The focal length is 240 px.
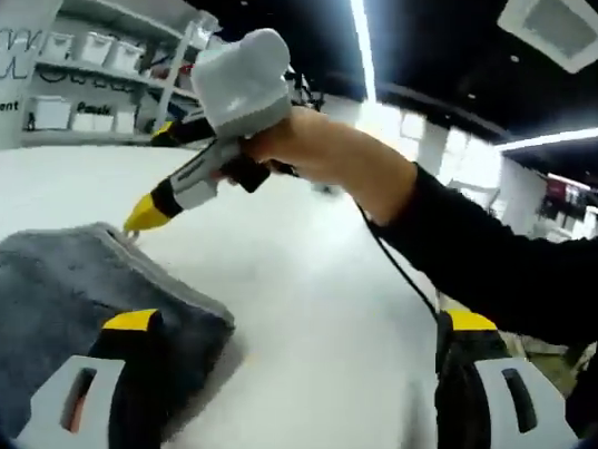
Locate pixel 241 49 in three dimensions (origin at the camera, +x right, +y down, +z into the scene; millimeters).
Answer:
(-41, -124, 131)

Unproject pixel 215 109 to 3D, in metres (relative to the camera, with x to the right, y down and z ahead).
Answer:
(-0.065, -0.088, 0.158)

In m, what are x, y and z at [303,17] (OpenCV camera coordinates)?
(0.074, -2.987, 2.438)

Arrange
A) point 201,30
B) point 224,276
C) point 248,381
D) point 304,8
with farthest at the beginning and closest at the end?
1. point 304,8
2. point 201,30
3. point 224,276
4. point 248,381

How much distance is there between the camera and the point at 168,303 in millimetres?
141

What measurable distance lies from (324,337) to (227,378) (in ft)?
0.320

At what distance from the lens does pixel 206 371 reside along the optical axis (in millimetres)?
119

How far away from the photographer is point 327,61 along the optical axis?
3.881 metres

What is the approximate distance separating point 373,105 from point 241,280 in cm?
640.8

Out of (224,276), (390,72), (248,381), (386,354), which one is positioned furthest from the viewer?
(390,72)

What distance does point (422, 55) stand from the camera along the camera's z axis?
8.988 feet

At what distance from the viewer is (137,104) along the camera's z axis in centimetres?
217.6

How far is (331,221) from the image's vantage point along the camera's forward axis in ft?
1.946

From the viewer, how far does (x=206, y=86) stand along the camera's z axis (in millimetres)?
144

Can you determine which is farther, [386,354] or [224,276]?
[224,276]

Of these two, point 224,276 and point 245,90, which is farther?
point 224,276

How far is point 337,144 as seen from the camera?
19.9 cm

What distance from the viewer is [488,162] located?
4437 millimetres

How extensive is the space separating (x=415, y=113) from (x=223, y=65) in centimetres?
642.3

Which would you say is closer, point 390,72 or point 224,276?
point 224,276

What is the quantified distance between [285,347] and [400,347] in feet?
0.380

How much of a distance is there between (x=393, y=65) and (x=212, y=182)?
4794 millimetres

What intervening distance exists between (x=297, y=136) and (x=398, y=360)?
0.735 feet
